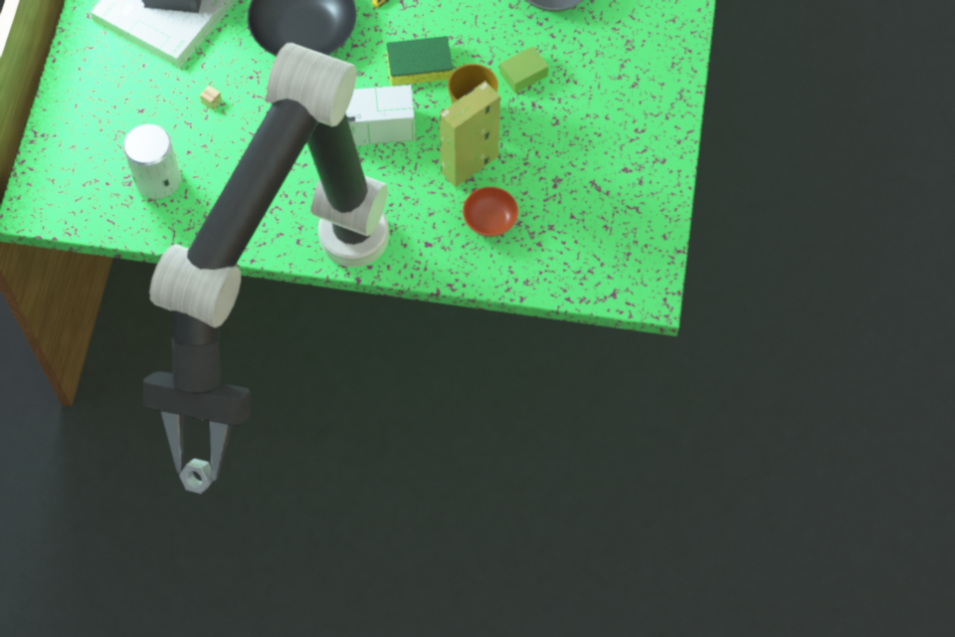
How far off is the cube near (210, 98) from whoever took this picture? Reply in plain English.
=> From where the picture was taken, the cube near (210, 98) is about 278cm away.
Between the surface at (171, 521) and the cube near (210, 98), how far is it? Reply in plain English.
=> The distance of the cube near (210, 98) from the surface at (171, 521) is about 85cm.
depth check: the nut near (192, 481) vs the box near (382, 115), which is farther
Reply in plain English.
=> Of the nut near (192, 481) and the box near (382, 115), the one with the larger depth is the box.
Where along the depth axis is the sponge near (419, 60), counting from the camera? Reply in plain English.
=> The sponge near (419, 60) sits 281cm from the camera.
Tell me how far into the scene the surface at (684, 39) sits, measured from the camera. Reply in plain English.
=> The range from the camera to the surface at (684, 39) is 287cm.
What is the direct line distance between the box near (382, 115) and the nut near (192, 481)? Reply in plain English.
=> distance from the box near (382, 115) to the nut near (192, 481) is roughly 69cm
